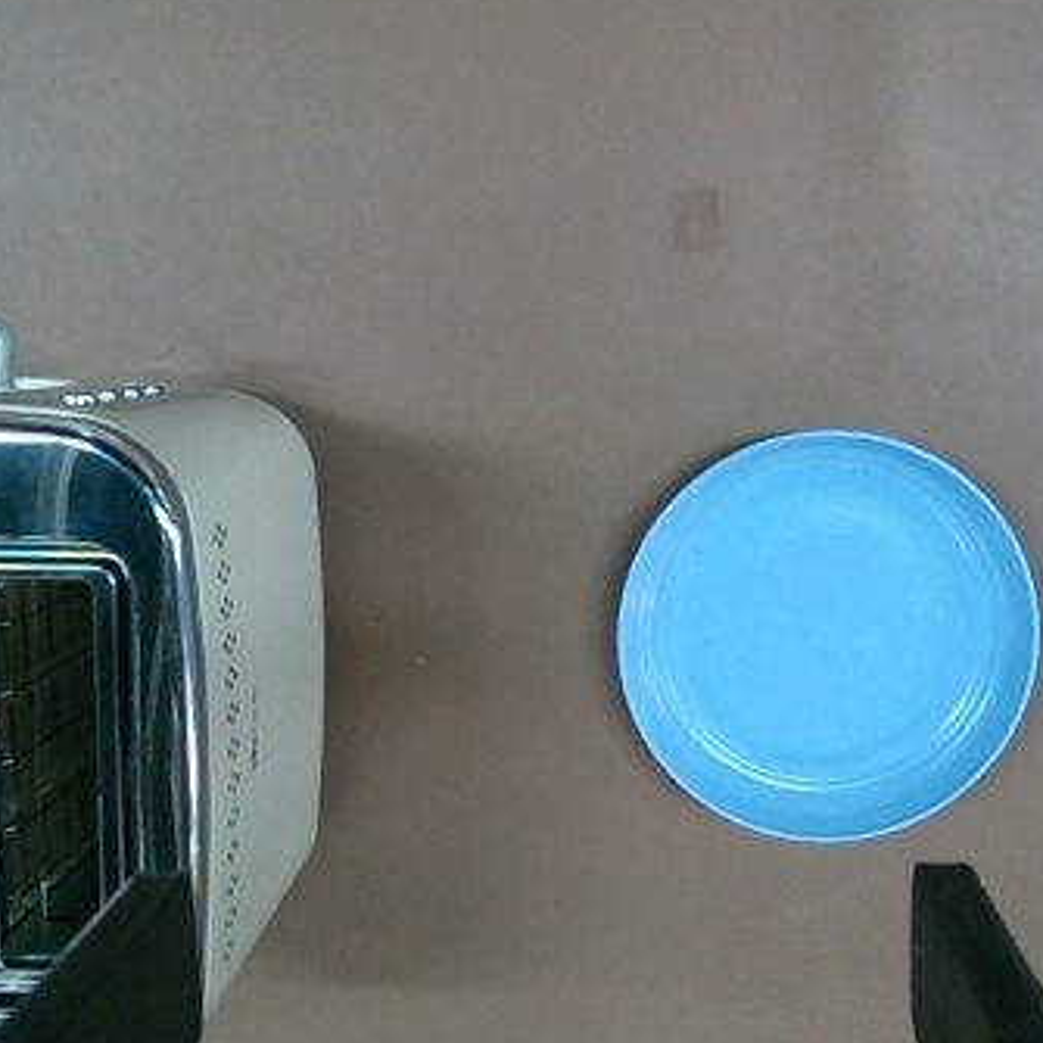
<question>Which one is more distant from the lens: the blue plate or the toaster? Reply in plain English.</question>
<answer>The blue plate is further.</answer>
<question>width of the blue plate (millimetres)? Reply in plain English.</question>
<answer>Close to 197 millimeters.</answer>
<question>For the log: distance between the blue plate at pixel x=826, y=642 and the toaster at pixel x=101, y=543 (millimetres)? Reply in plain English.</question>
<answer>My estimate is 333 millimeters.</answer>
